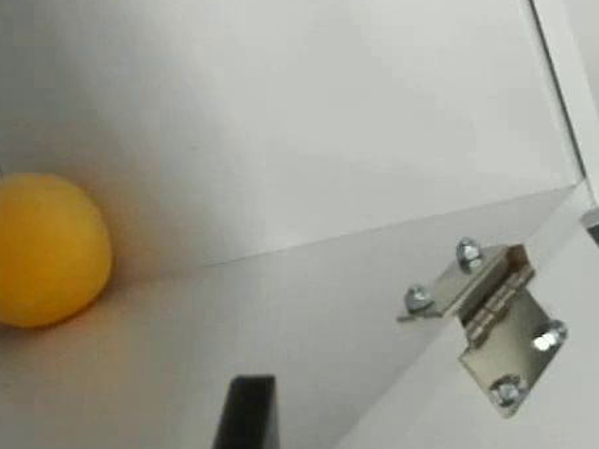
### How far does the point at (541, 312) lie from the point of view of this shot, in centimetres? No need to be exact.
27 centimetres.

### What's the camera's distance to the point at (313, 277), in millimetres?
330 millimetres.

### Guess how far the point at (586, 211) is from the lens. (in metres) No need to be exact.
0.30 metres.

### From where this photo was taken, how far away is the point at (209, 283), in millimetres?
379 millimetres.

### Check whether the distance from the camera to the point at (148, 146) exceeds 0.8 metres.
No.

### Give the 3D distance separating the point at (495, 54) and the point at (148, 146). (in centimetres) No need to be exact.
16 centimetres.

